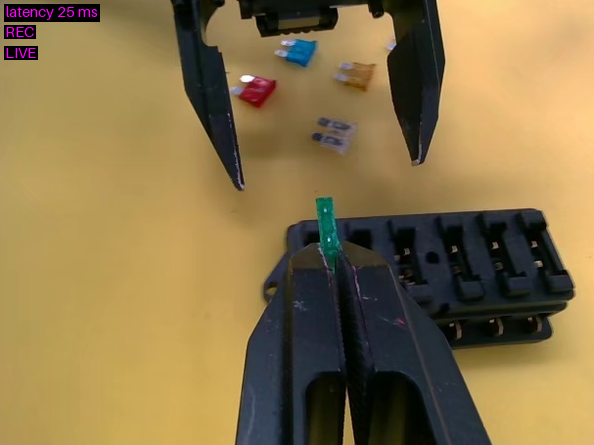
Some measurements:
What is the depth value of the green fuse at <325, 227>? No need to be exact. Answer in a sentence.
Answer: It's about 0.11m away.
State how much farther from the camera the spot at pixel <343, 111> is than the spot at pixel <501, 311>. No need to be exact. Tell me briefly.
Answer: 0.07m behind.
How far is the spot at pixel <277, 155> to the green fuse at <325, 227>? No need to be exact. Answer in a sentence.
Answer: My estimate is 0.08m.
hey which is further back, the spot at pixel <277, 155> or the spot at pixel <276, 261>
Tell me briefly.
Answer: The spot at pixel <277, 155>, I'd say.
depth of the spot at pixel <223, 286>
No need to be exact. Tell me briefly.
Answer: Roughly 0.15m.
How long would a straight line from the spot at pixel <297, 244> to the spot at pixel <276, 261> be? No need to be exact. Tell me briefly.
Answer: 0.02m
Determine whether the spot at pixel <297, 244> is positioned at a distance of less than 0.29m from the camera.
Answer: Yes
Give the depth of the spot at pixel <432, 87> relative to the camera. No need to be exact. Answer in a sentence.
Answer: That's 0.15m.
